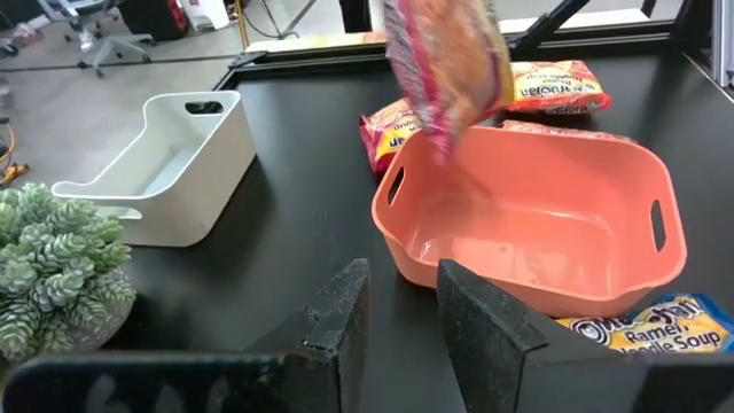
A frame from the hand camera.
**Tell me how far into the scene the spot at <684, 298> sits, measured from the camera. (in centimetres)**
26.1 cm.

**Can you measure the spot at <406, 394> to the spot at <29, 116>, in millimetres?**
3676 mm.

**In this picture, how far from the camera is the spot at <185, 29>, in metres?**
3.420 m.

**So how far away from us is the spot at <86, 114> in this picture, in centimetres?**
265.3 cm.

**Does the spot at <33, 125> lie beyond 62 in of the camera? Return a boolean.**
True

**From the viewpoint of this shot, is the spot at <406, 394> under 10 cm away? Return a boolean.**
False

